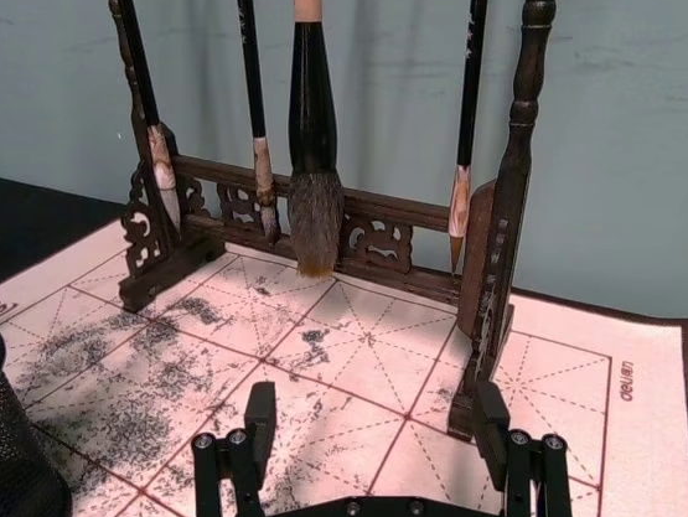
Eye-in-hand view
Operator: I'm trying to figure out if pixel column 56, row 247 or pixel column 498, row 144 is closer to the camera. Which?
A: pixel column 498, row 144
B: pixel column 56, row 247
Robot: A
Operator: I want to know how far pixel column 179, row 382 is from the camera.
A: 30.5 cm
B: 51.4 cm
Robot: A
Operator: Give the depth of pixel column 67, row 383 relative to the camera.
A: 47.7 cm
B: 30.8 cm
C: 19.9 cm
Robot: B
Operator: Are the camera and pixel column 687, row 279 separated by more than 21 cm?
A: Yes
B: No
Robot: A
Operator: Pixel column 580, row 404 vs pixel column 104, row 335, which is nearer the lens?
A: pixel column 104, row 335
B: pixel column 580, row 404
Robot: B
